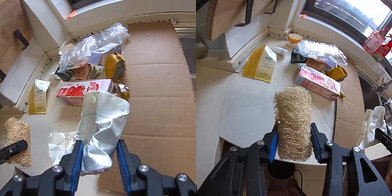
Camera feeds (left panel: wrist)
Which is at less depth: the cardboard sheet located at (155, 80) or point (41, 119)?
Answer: the cardboard sheet located at (155, 80)
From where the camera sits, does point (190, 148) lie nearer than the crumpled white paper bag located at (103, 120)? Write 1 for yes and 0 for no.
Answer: 0
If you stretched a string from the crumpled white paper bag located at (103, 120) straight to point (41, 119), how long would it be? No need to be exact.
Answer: approx. 29 centimeters
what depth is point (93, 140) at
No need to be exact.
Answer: approx. 11 centimeters
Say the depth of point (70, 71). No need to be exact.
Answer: approx. 35 centimeters
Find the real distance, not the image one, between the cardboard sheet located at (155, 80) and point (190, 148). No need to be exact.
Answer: approx. 15 centimeters
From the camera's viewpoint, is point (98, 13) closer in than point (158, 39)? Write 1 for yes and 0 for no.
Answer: 0
